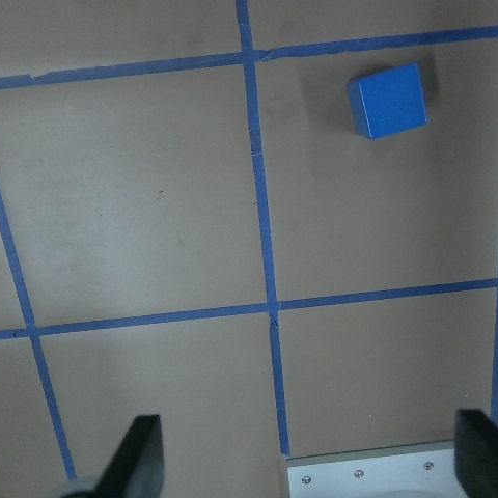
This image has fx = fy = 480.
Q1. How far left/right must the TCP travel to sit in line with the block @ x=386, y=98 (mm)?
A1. 82 mm right

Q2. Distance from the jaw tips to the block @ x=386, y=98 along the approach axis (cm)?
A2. About 24.9 cm

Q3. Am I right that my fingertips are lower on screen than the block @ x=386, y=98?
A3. Yes

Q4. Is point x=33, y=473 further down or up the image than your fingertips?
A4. Down

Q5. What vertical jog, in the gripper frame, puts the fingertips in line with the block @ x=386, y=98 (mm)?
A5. 153 mm up

